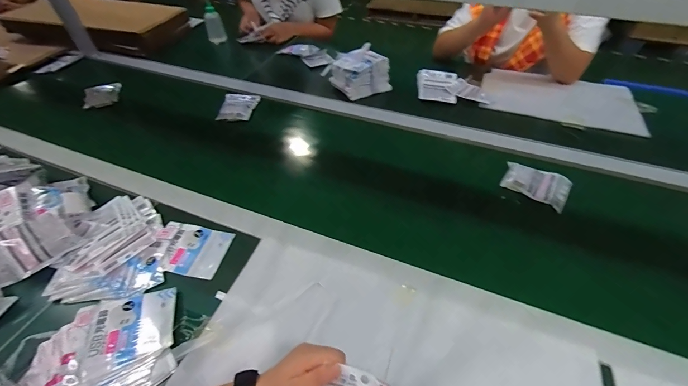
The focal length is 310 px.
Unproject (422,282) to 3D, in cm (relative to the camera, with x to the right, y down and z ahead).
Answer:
(13.0, 14.9, 52.0)

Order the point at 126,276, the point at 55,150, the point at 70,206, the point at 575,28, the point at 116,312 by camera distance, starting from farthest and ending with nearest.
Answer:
the point at 575,28, the point at 55,150, the point at 70,206, the point at 126,276, the point at 116,312

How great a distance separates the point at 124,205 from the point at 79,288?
0.177 metres

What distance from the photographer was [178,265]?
0.552 m

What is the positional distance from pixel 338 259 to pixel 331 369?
8.24 inches

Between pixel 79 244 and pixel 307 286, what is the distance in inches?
16.63

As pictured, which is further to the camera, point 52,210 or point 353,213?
point 353,213

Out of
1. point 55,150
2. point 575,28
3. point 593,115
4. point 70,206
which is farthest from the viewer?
point 575,28

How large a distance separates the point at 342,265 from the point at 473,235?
0.418 meters

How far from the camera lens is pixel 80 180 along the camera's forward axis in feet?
2.138

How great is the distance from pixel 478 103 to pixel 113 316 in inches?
37.30

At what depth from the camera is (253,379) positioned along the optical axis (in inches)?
15.06

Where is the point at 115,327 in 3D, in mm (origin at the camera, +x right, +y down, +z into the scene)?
(-341, 200, 467)

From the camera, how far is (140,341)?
461 mm

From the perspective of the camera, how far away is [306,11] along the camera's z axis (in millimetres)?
1244

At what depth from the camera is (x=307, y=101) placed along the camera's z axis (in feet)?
2.967

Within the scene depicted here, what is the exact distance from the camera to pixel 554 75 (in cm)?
93.8

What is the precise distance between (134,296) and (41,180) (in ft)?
1.218

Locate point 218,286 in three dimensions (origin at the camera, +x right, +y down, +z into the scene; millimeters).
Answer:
(-211, 157, 524)

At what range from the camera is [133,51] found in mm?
1133

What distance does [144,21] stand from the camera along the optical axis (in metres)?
1.129

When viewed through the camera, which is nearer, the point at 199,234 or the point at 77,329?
the point at 77,329

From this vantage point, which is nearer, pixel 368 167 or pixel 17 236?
pixel 17 236
